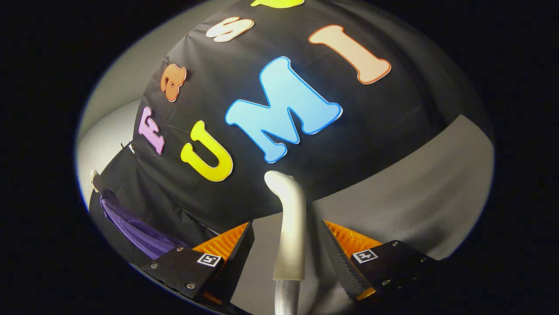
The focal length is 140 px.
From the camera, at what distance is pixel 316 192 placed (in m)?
0.605

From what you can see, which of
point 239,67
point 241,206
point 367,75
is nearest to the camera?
point 367,75

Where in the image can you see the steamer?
(290, 227)

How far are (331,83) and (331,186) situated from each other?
44.9cm

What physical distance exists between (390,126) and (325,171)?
0.325 meters

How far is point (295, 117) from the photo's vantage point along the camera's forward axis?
17.95 inches

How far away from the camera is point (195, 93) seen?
18.31 inches

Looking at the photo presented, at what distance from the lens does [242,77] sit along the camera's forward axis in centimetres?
40.4

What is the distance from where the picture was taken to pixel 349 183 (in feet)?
1.813

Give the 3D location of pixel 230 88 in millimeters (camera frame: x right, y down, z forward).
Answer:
(-202, -319, 435)

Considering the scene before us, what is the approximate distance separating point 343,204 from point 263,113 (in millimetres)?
418

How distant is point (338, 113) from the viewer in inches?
16.37

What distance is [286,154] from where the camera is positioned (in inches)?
21.32

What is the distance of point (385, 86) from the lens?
12.38 inches

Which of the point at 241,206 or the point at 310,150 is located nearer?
the point at 310,150

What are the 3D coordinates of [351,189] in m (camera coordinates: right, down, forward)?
(0.107, 0.049, 0.209)

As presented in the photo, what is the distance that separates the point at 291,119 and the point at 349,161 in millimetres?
275

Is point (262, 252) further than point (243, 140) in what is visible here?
No
